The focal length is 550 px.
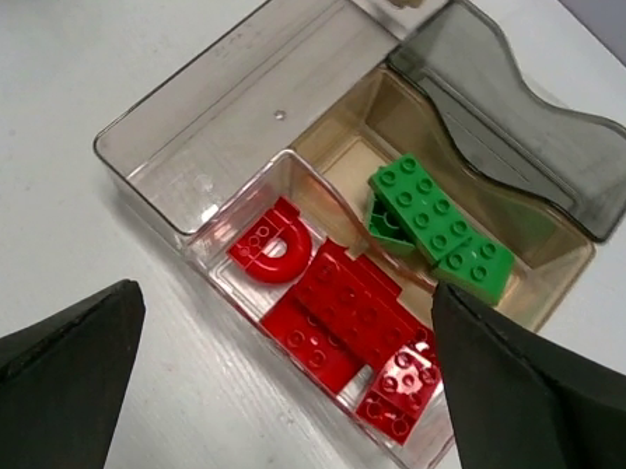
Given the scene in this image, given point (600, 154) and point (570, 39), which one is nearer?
point (600, 154)

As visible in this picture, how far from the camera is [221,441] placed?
0.304 m

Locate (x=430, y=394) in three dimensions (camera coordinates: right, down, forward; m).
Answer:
(0.065, 0.088, 0.302)

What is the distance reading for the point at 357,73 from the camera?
39.0cm

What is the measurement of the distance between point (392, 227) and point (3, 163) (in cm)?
24.4

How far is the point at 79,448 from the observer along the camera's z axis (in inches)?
4.37

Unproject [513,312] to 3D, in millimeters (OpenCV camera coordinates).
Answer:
(120, 47, 329)

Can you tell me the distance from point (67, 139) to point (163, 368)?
15.9 cm

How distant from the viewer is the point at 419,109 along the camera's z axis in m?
0.319

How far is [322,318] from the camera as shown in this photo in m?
0.292

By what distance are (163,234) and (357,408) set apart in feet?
0.493

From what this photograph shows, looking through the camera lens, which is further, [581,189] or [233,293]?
[581,189]

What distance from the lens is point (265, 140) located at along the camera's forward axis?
36.4 cm

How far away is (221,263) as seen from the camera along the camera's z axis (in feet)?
1.091

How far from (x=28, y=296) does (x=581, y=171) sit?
1.173 ft

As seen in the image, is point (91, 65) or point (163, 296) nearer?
point (163, 296)

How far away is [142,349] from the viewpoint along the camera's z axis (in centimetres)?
31.4

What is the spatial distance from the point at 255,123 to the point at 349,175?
7.2 cm

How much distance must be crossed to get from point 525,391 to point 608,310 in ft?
1.027

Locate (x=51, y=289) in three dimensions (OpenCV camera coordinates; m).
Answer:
(-0.153, 0.032, 0.318)

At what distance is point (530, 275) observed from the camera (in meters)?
0.351

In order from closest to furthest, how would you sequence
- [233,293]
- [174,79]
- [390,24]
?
1. [174,79]
2. [233,293]
3. [390,24]

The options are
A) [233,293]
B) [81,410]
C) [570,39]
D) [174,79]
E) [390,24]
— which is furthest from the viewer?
[570,39]
